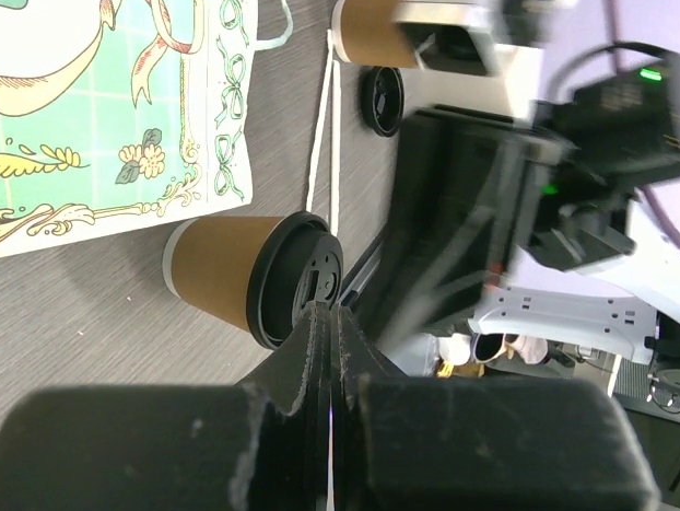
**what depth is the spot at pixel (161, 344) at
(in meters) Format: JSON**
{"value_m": 0.299}

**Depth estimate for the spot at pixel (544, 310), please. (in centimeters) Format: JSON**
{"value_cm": 50.7}

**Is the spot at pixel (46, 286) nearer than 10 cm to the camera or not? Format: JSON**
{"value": false}

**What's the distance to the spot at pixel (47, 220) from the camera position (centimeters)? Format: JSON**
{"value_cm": 12.2}

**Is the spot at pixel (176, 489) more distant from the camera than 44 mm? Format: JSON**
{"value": false}

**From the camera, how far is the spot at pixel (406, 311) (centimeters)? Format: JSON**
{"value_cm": 20.6}

